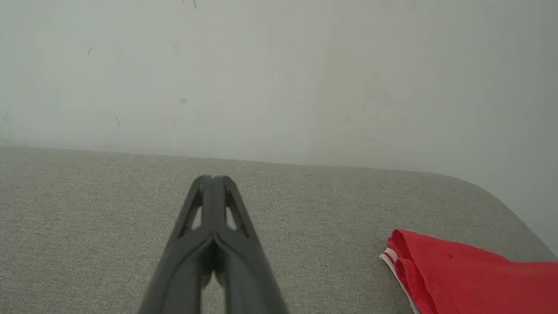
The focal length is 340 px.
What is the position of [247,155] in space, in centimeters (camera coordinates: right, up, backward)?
(-5.7, 0.2, -62.1)

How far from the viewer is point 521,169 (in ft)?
2.097

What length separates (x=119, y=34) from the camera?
0.501 m

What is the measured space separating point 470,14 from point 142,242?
51.7cm

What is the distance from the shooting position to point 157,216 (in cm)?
33.7

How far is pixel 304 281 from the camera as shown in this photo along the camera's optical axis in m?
0.293

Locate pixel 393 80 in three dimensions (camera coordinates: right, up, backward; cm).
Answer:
(17.0, 11.7, -55.6)

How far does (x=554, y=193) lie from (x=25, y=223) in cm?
80.0

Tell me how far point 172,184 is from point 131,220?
81 mm

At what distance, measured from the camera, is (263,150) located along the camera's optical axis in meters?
0.618

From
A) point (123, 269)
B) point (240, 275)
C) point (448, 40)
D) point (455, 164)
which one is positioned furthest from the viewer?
point (455, 164)

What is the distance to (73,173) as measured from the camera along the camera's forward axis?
39.8cm

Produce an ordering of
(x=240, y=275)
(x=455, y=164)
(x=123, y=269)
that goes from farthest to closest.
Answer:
(x=455, y=164) > (x=123, y=269) > (x=240, y=275)

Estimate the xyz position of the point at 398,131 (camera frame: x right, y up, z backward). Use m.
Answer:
(0.191, 0.043, -0.602)

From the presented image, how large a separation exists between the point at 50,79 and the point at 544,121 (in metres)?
0.813

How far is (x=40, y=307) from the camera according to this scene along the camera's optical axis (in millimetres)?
229

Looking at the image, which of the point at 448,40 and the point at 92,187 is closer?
the point at 92,187

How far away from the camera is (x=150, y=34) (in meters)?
0.504

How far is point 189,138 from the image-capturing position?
23.75 inches

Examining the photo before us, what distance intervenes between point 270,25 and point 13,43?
0.434 meters

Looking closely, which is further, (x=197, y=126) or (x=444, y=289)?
(x=197, y=126)

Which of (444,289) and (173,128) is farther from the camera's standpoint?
(173,128)

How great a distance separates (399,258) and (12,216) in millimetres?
367
